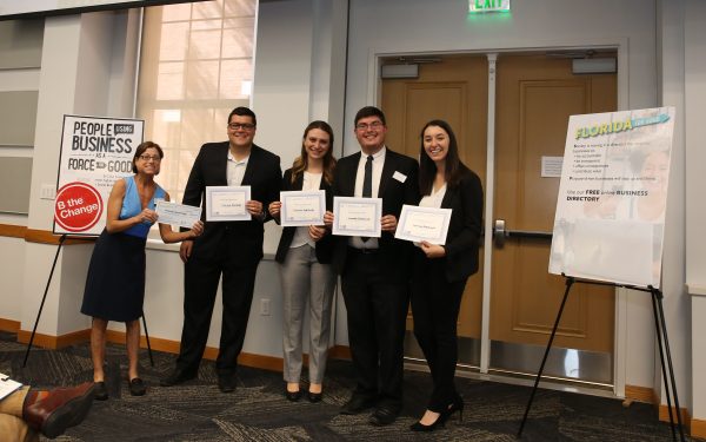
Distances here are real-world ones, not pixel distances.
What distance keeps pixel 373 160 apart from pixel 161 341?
7.42 feet

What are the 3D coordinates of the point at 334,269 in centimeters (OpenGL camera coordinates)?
(-10, -26, -239)

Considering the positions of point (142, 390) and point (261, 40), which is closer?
point (142, 390)

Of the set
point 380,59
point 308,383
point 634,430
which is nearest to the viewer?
point 634,430

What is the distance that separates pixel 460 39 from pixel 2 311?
431 centimetres

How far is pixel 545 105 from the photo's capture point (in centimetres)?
316

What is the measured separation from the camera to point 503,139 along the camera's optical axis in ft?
10.6

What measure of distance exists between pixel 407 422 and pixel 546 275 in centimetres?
154

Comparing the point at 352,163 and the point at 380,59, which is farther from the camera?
the point at 380,59

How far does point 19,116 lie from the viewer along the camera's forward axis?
3.71 metres

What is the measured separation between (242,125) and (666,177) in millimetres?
2147

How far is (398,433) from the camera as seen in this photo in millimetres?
2158

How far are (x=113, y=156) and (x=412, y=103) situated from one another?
2.20 metres

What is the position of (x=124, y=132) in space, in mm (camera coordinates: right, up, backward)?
(-1566, 604, -3033)

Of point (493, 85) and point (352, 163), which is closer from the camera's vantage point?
point (352, 163)

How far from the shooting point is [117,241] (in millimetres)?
2455

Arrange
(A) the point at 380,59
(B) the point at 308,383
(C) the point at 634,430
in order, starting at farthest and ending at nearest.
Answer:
(A) the point at 380,59 → (B) the point at 308,383 → (C) the point at 634,430

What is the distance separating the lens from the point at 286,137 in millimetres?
3182

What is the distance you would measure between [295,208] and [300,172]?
0.27m

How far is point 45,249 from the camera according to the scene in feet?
11.1

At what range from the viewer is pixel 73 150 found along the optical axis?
2.99 m

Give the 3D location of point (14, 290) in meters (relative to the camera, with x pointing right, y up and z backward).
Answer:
(-2.84, -0.58, -3.72)

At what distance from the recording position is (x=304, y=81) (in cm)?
319
